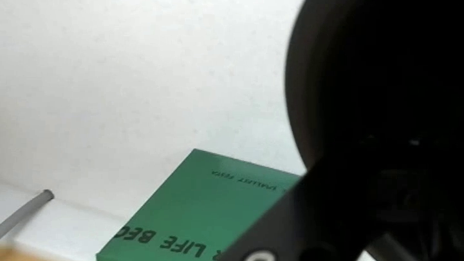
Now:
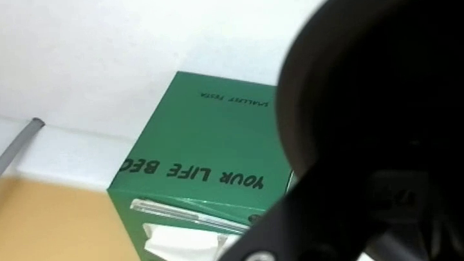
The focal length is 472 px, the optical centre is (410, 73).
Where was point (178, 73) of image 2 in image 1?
[194, 151]
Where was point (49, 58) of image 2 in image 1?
[77, 127]
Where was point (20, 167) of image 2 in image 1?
[16, 238]
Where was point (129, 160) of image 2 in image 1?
[126, 227]
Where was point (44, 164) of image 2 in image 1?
[42, 237]
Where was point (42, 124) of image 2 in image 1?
[51, 196]
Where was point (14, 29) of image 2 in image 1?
[52, 95]
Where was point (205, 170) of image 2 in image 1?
[200, 246]
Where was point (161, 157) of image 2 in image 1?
[159, 228]
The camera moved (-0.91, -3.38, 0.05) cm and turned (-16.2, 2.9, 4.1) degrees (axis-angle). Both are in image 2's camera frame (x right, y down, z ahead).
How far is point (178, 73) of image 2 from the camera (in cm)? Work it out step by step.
Same point in image 1: (194, 151)
Lens distortion: small
Without the rotation = (194, 151) rotated by (16.2, -2.9, -4.1) degrees = (168, 33)
Disparity in y = 33 - 73 = -40 px
Pixels from centre = 33 - 73 = -40 px
Depth = (focal length * move down - pixels from centre * move ahead) / disparity = (472 * (-3.38) - (-40) * 0.05) / (-40) = (-1595.36 - (-2)) / (-40) = -1593.36 / (-40) = 39.8 cm
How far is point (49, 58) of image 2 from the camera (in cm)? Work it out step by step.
Same point in image 1: (77, 127)
Lens distortion: small
Without the rotation = (77, 127) rotated by (16.2, -2.9, -4.1) degrees = (40, 18)
Disparity in y = 18 - 58 = -40 px
Pixels from centre = 18 - 73 = -55 px
Depth = (focal length * move down - pixels from centre * move ahead) / disparity = (472 * (-3.38) - (-55) * 0.05) / (-40) = (-1595.36 - (-2.75)) / (-40) = -1592.61 / (-40) = 39.8 cm
